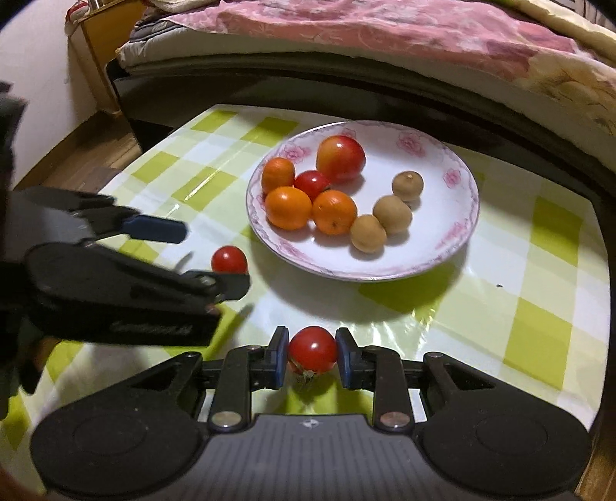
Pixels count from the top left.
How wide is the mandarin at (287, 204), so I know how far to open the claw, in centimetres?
Roughly 3.5 centimetres.
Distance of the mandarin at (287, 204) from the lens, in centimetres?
Maybe 20.0 centimetres.
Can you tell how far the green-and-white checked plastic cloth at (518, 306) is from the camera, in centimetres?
16.8 centimetres, roughly.
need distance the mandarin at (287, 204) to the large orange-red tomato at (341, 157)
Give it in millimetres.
Approximately 66 millimetres.
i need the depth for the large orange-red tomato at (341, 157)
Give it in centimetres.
Its depth is about 22.3 centimetres.
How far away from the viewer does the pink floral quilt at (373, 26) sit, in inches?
Somewhere near 7.3 inches.
